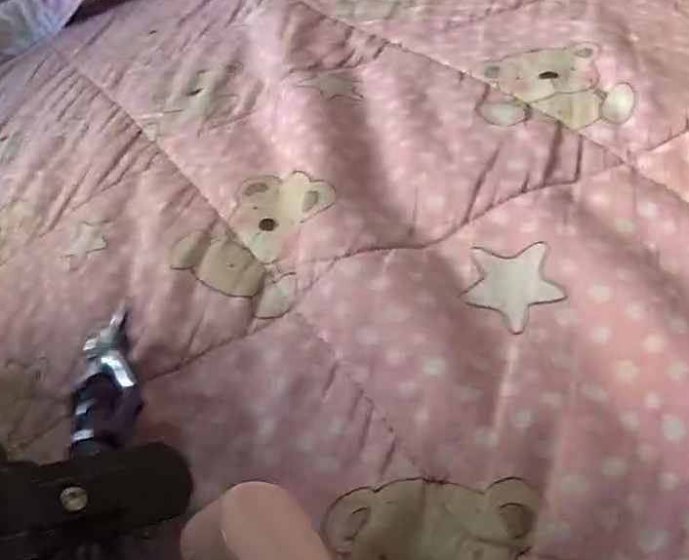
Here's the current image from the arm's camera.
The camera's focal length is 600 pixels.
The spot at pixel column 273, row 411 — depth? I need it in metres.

0.153 metres

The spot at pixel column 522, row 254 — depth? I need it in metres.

0.160 metres

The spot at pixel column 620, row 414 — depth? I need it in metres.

0.123 metres

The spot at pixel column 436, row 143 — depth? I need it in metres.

0.203 metres

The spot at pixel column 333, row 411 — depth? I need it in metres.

0.146 metres

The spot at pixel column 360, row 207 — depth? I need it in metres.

0.192 metres

